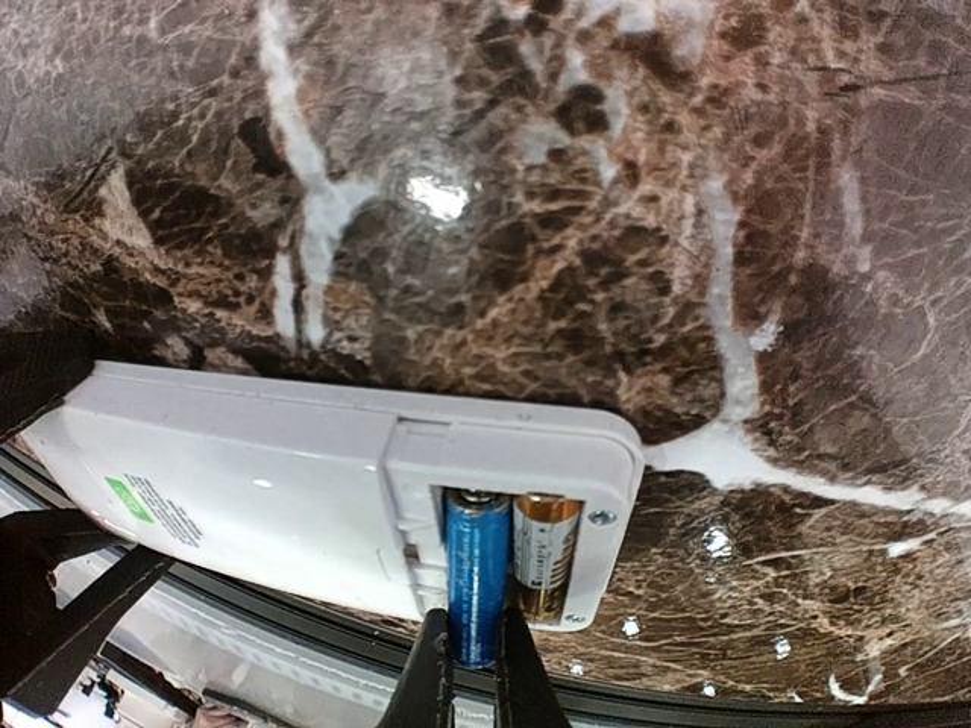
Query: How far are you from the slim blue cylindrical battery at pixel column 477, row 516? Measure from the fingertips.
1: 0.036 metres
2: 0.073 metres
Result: 1
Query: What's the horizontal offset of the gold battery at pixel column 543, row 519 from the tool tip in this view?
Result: Right 0.010 metres.
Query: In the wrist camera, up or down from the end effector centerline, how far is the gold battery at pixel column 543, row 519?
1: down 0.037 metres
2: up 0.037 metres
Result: 2
